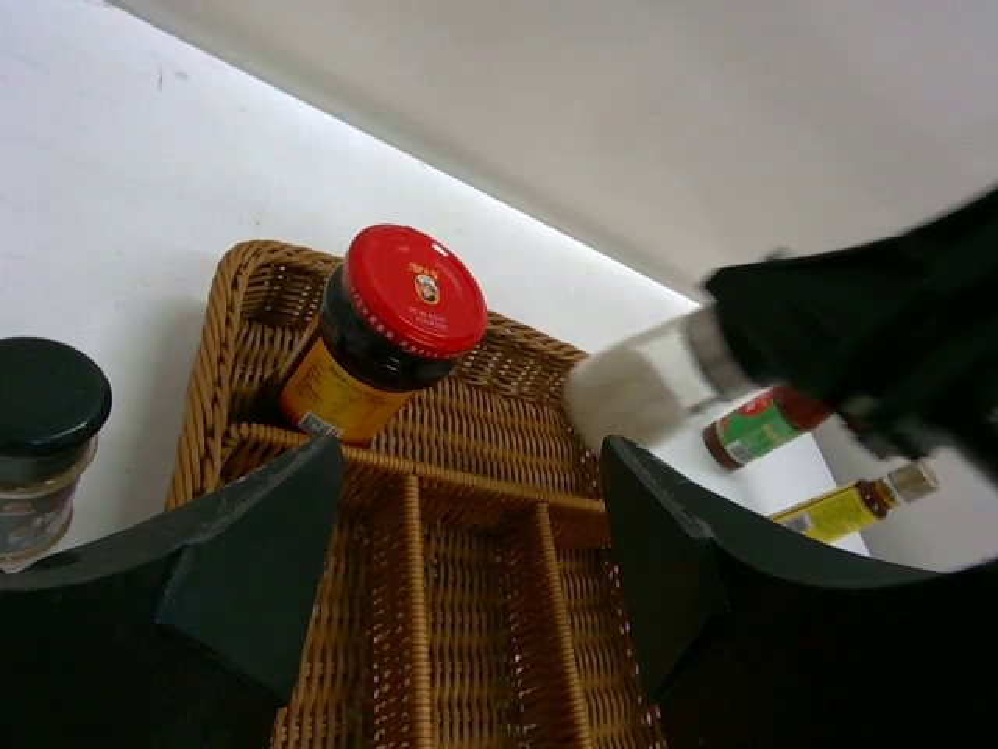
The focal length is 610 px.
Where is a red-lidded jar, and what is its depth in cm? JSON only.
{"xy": [399, 315], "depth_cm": 23.3}
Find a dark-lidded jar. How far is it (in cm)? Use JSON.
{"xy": [53, 389], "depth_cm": 18.3}
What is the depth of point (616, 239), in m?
0.737
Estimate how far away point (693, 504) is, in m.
0.095
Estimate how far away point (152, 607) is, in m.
0.069
